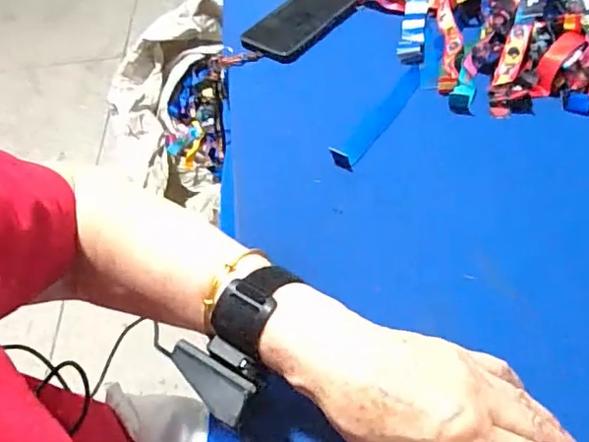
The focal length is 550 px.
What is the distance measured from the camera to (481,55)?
22.53 inches

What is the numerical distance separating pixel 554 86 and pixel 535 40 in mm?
54

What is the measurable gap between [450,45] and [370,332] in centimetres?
40.8

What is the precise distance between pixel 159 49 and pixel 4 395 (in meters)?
1.184

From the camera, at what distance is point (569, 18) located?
54.7cm

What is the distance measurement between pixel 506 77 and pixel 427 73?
8.3cm

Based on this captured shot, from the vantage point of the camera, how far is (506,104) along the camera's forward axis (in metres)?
0.542

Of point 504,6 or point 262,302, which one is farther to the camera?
point 504,6

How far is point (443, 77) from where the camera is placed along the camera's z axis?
568 millimetres

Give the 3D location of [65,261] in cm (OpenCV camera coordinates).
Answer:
(-14.3, 2.5, 34.9)

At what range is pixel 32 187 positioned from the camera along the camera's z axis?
0.333 m

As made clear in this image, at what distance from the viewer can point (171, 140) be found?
125.3 cm

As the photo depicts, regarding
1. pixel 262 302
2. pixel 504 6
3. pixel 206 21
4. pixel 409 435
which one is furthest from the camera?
pixel 206 21

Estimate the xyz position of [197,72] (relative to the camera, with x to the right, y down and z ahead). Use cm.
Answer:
(-22.8, -34.9, 129.6)

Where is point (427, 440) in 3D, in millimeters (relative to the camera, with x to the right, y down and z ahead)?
(70, 115, 286)

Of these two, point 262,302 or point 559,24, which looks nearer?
point 262,302

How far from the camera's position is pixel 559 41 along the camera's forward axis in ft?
1.769

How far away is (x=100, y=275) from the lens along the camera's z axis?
0.362 meters

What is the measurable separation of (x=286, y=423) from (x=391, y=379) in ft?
0.331

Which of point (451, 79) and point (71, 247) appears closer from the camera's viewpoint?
point (71, 247)

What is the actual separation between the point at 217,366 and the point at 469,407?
0.487 ft

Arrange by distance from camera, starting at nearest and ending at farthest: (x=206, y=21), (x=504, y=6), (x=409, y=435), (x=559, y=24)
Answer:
(x=409, y=435)
(x=559, y=24)
(x=504, y=6)
(x=206, y=21)

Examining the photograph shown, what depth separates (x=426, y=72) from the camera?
594 millimetres
